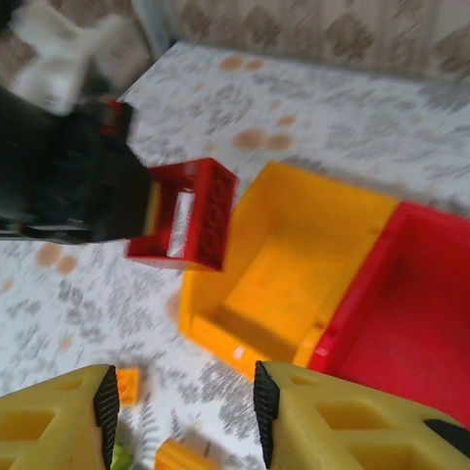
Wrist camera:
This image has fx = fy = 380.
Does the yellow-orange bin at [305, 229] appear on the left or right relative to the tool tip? Right
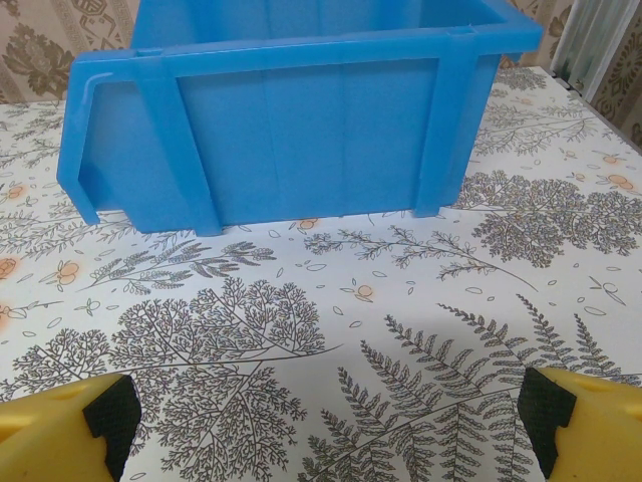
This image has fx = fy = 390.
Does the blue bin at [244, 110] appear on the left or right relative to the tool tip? Left
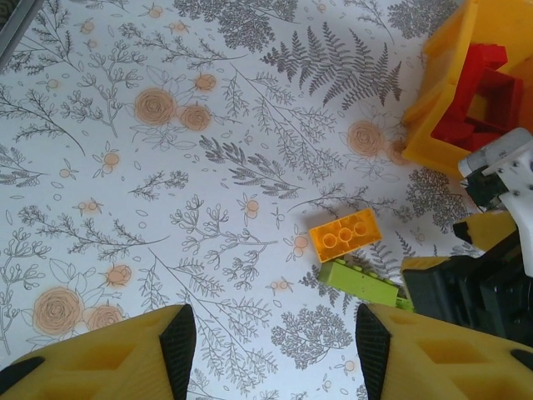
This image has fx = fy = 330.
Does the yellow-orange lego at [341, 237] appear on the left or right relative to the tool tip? Right
